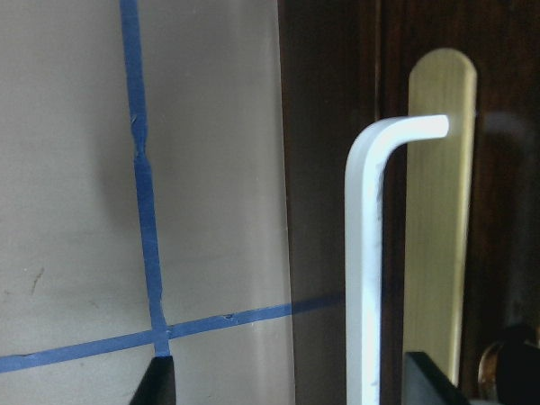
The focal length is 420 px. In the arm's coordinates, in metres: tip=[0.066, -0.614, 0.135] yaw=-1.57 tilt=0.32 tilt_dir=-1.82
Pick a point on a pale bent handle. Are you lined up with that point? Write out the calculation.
Pale bent handle: at (364, 271)
Going straight down, the gripper lands at: (211, 264)
Gap right in the image ≈ 0.021 m
Gap up in the image ≈ 0.041 m
Image right, in the arm's axes = (cos(yaw), sin(yaw)) = (cos(-1.57), sin(-1.57)) = (0.001, -1.000)
Image up, in the arm's axes = (-sin(yaw), cos(yaw)) = (1.000, 0.001)
Move = gap right · image right + gap up · image up = 0.021 · (0.001, -1.000) + 0.041 · (1.000, 0.001) = (0.041, -0.021) m
Goal = tip + move = (0.066, -0.614) + (0.041, -0.021) = (0.107, -0.635) m
Length of the move = √(0.041² + (-0.021)²) = 0.046 m
Lined up (within 0.02 m)? 0.046 ≥ 0.02, so no
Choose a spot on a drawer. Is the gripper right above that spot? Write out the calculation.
Drawer: at (504, 198)
Going straight down, the gripper lands at: (211, 264)
Gap right in the image ≈ 0.057 m
Gap up in the image ≈ 0.066 m
Image right, in the arm's axes = (cos(yaw), sin(yaw)) = (cos(-1.57), sin(-1.57)) = (0.001, -1.000)
Image up, in the arm's axes = (-sin(yaw), cos(yaw)) = (1.000, 0.001)
Move = gap right · image right + gap up · image up = 0.057 · (0.001, -1.000) + 0.066 · (1.000, 0.001) = (0.066, -0.057) m
Goal = tip + move = (0.066, -0.614) + (0.066, -0.057) = (0.132, -0.671) m
Length of the move = √(0.066² + (-0.057)²) = 0.087 m
Lined up (within 0.02 m)? 0.087 ≥ 0.02, so no
